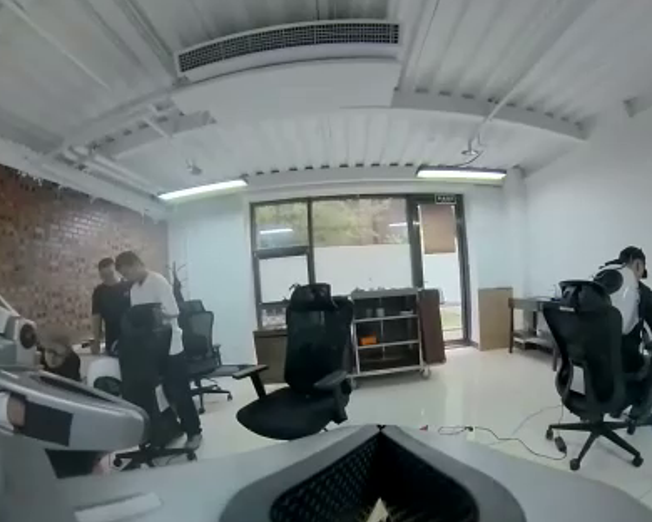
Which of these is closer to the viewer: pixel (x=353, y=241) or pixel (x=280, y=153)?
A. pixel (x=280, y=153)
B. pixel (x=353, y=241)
A. pixel (x=280, y=153)

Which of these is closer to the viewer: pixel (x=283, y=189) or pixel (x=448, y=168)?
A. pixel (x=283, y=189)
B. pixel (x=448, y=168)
B. pixel (x=448, y=168)

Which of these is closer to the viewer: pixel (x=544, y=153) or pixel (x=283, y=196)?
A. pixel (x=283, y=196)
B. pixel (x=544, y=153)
B. pixel (x=544, y=153)

